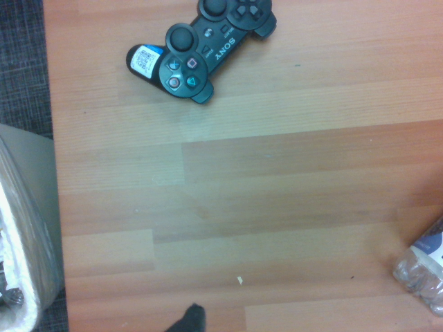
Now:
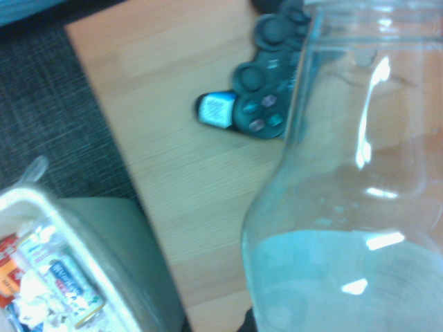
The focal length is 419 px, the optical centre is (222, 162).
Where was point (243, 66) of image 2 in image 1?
[180, 26]
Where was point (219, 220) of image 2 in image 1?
[122, 163]
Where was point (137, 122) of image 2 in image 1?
[72, 53]
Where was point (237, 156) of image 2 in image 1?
[155, 110]
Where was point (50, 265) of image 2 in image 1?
out of view
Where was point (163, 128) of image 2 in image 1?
[94, 65]
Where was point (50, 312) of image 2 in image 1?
out of view
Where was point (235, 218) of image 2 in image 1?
[137, 165]
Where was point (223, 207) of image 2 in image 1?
[129, 153]
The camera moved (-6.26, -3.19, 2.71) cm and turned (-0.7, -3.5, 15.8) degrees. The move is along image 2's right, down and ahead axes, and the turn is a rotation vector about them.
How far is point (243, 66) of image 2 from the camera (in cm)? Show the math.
In image 1: (180, 26)
Lens distortion: small
With the camera's turn undone = (180, 26) rotated by (0.7, 3.5, -15.8) degrees = (169, 34)
Parallax in x = 169 - 243 = -74 px
Pixels from centre = 169 - 222 = -53 px
Depth = (focal length × move right - pixels from centre × move ahead) / parallax = (419 × (-6.26) - (-53) × 2.71) / (-74) = (-2622.94 - (-143.63)) / (-74) = -2479.31 / (-74) = 33.5 cm
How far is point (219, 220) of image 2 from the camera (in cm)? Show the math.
In image 1: (122, 163)
Lens distortion: small
With the camera's turn undone = (122, 163) rotated by (0.7, 3.5, -15.8) degrees = (152, 181)
Parallax in x = 152 - 219 = -67 px
Pixels from centre = 152 - 222 = -70 px
Depth = (focal length × move right - pixels from centre × move ahead) / parallax = (419 × (-6.26) - (-70) × 2.71) / (-67) = (-2622.94 - (-189.7)) / (-67) = -2433.24 / (-67) = 36.3 cm
